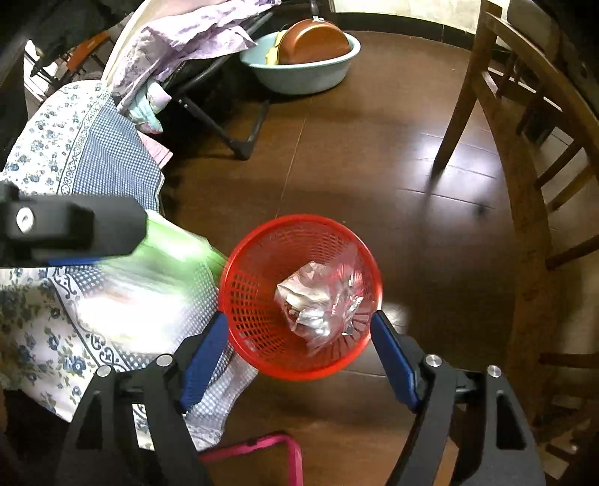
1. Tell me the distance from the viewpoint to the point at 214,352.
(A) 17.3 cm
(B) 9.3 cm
B
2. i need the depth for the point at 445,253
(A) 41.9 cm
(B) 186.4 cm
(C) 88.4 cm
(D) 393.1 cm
A
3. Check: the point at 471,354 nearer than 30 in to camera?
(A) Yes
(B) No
A
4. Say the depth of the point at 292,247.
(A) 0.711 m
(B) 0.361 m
B
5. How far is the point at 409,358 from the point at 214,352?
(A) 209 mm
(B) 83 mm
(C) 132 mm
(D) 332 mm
B
